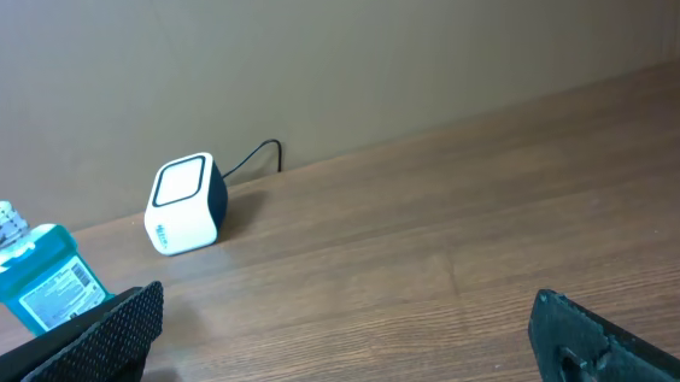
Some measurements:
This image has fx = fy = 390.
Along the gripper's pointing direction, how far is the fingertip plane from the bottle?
approximately 198 millimeters
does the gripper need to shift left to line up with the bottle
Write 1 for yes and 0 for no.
1
